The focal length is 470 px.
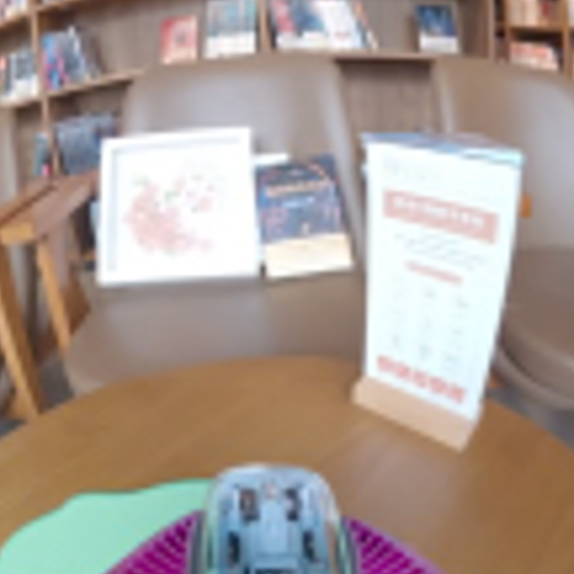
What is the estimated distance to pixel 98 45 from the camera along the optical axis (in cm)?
171.4

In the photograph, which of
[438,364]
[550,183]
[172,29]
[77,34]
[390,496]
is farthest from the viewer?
[172,29]

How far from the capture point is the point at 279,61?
897mm

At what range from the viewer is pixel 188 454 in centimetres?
35.1

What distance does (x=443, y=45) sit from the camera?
64.51 inches

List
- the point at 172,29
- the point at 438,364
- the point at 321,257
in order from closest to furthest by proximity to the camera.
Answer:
the point at 438,364
the point at 321,257
the point at 172,29

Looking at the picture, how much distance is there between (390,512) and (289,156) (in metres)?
0.728

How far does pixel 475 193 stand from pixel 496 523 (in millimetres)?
224

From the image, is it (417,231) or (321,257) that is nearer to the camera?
(417,231)

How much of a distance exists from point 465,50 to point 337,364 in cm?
190.9

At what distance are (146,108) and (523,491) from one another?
3.008 feet

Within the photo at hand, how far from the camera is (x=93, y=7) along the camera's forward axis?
5.283 ft

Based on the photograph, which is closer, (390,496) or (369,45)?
(390,496)

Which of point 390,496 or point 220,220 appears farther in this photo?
point 220,220

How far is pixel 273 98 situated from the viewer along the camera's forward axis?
0.889 metres

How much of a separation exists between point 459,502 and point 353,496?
0.259ft

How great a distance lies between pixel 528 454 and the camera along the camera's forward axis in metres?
0.324

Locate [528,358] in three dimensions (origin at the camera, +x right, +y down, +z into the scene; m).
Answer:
(0.372, 0.100, 0.641)

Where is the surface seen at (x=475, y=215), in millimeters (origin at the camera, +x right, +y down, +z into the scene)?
(119, -48, 278)

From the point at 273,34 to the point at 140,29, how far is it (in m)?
0.621

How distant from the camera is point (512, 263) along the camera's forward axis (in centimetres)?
86.1

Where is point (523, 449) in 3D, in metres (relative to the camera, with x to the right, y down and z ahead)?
(0.196, 0.127, 0.329)

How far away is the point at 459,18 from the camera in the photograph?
5.625 feet
